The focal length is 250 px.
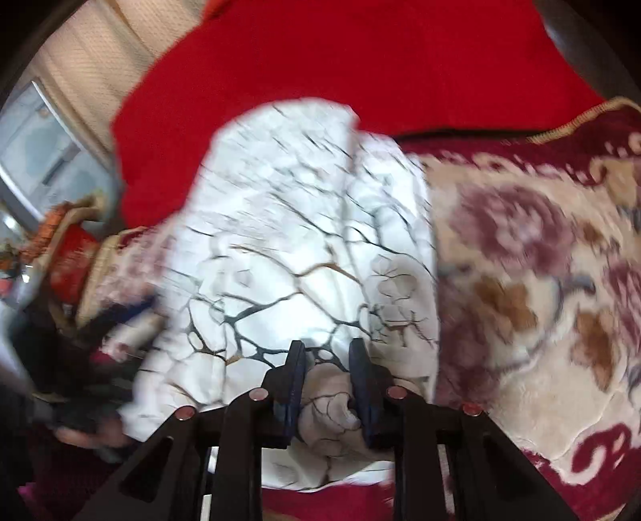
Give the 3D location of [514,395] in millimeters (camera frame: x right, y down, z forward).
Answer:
(130, 78, 117)

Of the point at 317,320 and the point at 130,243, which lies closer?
the point at 317,320

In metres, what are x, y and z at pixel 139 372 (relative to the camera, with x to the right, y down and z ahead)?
(-0.133, 0.065, 0.131)

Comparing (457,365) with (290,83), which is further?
(290,83)

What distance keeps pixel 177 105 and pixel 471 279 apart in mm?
777

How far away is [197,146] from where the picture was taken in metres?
0.485

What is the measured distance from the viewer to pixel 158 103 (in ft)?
1.545

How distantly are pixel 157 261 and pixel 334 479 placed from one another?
1.592 ft

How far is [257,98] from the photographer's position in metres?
0.394

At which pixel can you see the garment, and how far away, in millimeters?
(279,224), 162 millimeters

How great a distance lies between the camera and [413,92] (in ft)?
0.948

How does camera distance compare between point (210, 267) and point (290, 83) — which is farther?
point (290, 83)

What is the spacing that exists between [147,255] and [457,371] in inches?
23.29

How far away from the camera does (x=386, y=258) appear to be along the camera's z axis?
0.490ft

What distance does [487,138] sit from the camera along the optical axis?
26.8 centimetres

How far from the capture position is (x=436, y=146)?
0.287 m

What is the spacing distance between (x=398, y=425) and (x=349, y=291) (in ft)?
0.256

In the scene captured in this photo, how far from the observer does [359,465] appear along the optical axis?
0.089 m
